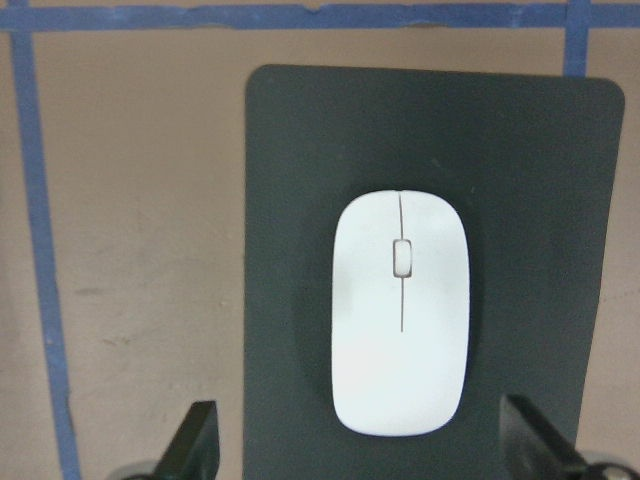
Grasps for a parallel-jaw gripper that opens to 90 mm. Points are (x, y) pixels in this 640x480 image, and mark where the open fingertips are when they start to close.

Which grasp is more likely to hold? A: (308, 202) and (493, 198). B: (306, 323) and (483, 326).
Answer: B

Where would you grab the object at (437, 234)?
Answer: [[307, 311], [482, 310]]

